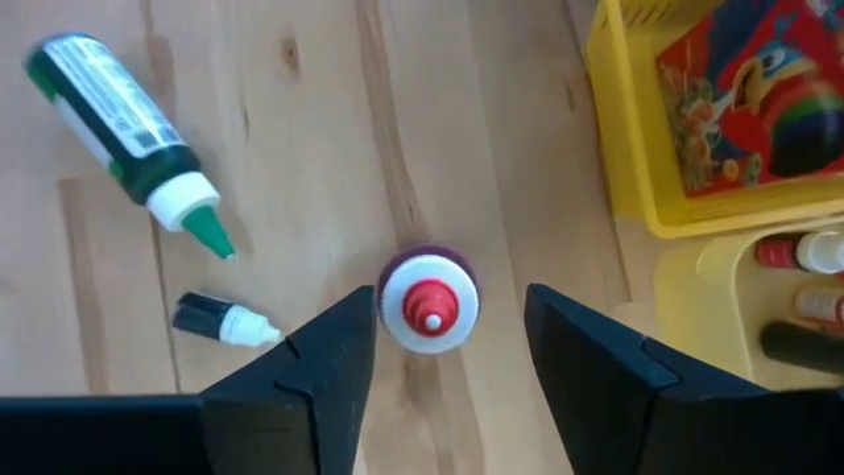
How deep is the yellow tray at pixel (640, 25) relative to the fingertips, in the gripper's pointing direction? 13 centimeters
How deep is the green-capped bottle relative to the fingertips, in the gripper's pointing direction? 9 centimeters
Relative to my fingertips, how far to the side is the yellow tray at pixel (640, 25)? 10 centimeters to the right
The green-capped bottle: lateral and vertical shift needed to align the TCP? 14 centimeters to the left; 4 centimeters up
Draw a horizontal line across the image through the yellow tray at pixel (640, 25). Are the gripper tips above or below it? below
